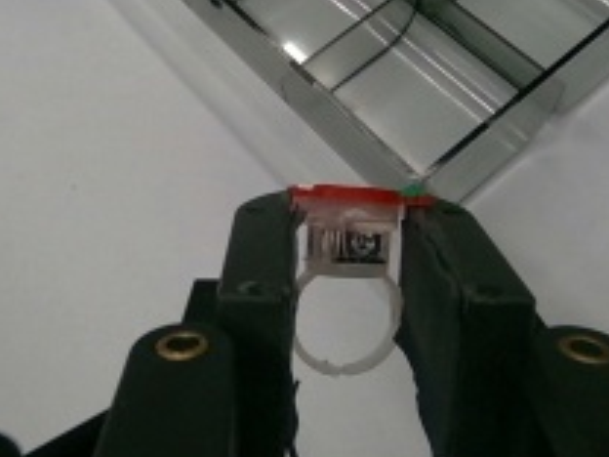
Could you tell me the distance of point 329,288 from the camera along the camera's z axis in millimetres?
200

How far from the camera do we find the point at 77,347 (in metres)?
0.202

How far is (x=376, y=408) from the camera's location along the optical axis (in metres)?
0.185

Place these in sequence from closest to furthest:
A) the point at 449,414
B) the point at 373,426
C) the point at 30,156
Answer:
the point at 449,414
the point at 373,426
the point at 30,156

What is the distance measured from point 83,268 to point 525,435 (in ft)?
0.566

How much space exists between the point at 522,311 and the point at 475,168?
124 mm

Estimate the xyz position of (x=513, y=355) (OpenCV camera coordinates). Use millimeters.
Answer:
(23, 14, 71)

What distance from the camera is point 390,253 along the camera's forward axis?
0.313ft

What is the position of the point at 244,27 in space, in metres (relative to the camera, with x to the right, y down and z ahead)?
(-0.019, -0.062, 0.194)

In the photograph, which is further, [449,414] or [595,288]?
[595,288]

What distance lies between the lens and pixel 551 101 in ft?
0.626

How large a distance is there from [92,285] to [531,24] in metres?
0.178

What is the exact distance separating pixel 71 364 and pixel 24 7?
0.158 m

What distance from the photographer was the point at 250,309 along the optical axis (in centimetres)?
7.0

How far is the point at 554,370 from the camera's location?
0.065 metres

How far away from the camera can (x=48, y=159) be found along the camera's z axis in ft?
0.758
